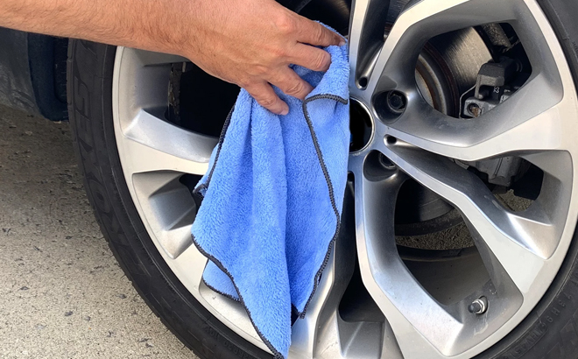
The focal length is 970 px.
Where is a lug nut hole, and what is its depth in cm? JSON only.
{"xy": [390, 104], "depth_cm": 108.1}
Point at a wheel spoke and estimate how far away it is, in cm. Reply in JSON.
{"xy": [491, 126], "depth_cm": 99.4}
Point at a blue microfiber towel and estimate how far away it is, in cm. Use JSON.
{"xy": [276, 200], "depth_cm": 105.3}
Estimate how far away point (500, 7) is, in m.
0.947
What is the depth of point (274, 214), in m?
1.057
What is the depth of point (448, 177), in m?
1.050
